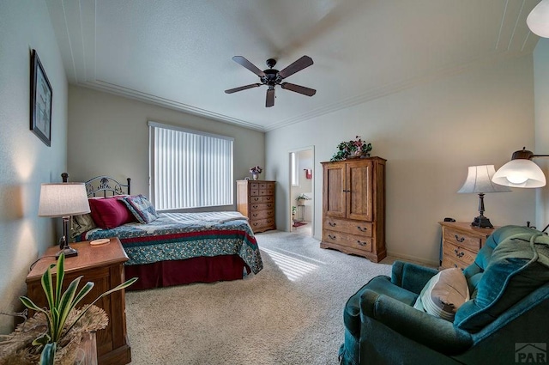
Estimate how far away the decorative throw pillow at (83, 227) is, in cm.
231.6
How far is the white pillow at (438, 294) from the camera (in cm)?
113.1
